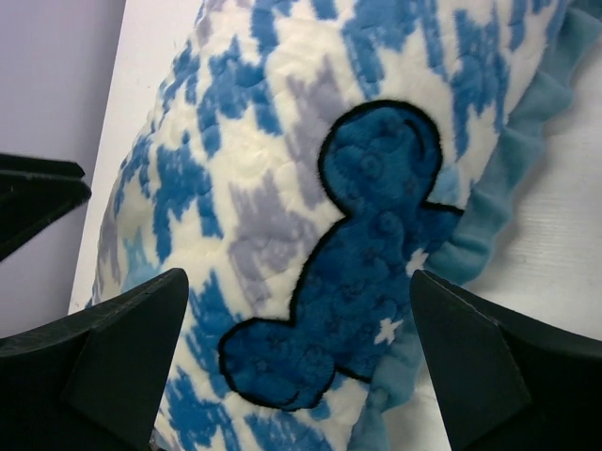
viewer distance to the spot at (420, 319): 5in.
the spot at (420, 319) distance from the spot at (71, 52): 33in.
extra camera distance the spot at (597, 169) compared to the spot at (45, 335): 6in.
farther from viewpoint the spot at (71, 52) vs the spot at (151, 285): The spot at (71, 52).
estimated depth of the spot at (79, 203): 9in.
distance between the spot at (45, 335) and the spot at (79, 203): 7in.
